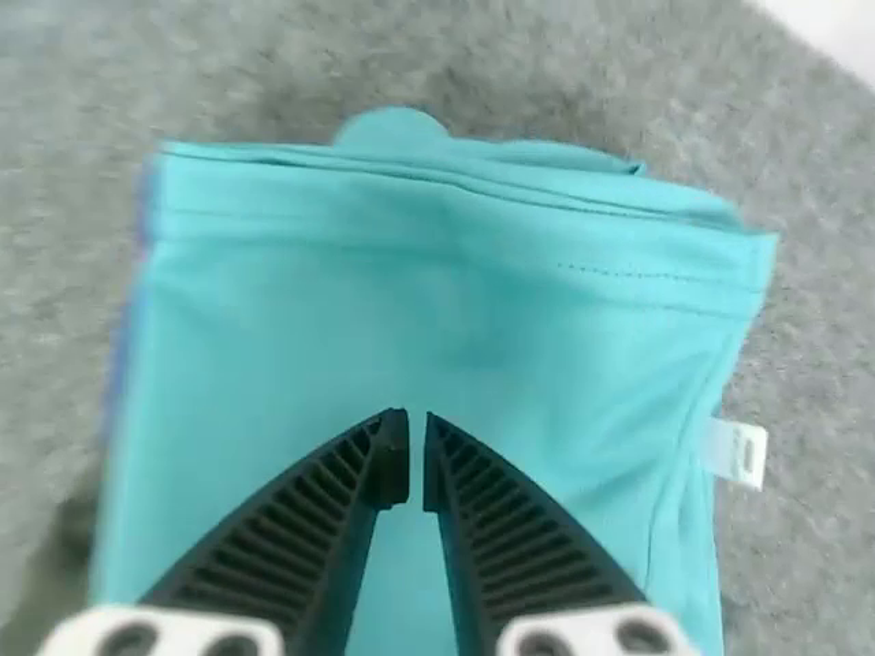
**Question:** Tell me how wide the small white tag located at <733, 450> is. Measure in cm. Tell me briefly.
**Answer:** Maybe 2.3 centimeters.

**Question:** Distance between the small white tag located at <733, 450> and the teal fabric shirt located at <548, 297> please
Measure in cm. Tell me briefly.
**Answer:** Looks like 9.1 centimeters.

